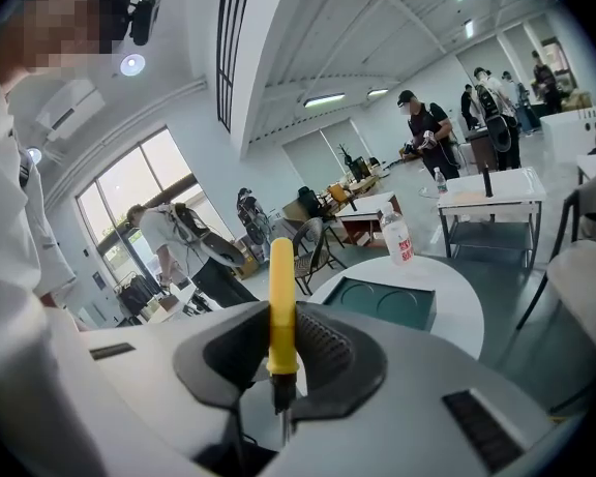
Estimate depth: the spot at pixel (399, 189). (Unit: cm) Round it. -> 317
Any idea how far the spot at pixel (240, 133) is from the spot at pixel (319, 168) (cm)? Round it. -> 258
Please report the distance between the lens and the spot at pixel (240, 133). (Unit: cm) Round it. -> 259
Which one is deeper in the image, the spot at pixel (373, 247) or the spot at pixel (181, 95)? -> spot at pixel (181, 95)
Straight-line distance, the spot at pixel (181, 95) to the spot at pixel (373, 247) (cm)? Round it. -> 528
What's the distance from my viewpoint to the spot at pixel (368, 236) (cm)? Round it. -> 207
